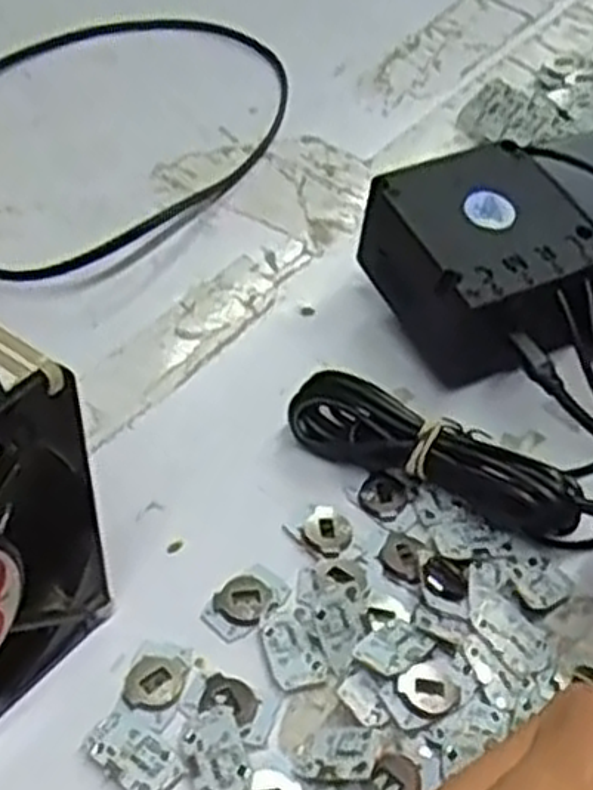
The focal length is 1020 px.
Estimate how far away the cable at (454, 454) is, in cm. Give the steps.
Edge pixels: (291, 399), (582, 516)
Real size ≈ 11.6 cm
Size in the image = sqrt((582 - 291)^2 + (516 - 399)^2) = 314 px
Depth = focal length * real size / size in the image = 1020 * 11.6 / 314 = 37.7 cm
